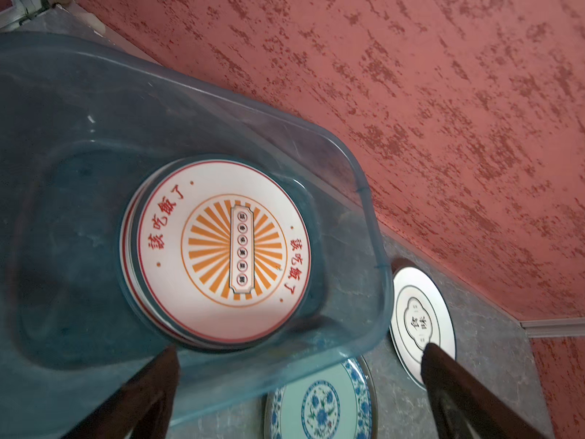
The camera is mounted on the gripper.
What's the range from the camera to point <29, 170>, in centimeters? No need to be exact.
21 centimeters
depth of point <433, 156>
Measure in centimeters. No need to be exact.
35 centimeters
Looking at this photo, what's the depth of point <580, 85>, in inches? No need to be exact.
10 inches
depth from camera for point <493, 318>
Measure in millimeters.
585 millimeters
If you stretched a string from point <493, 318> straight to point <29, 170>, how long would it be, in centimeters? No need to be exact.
84 centimeters
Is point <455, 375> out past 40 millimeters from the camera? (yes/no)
yes
